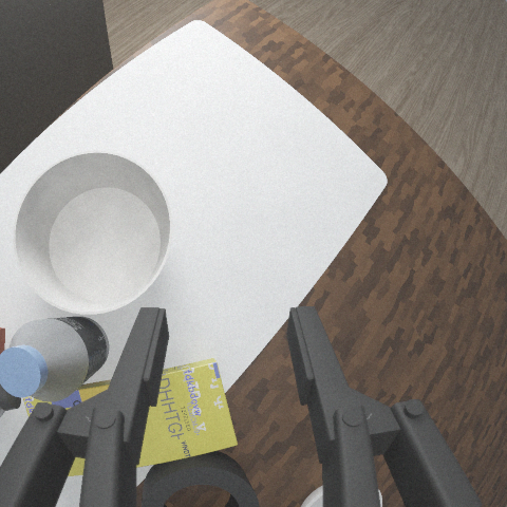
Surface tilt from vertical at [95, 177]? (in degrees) about 9°
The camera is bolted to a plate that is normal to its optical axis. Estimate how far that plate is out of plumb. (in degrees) about 73°
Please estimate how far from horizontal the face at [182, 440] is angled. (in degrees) about 0°
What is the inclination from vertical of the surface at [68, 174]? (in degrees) about 8°
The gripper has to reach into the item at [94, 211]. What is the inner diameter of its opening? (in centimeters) about 13.7 cm
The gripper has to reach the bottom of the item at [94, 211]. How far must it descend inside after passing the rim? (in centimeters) about 6.5 cm
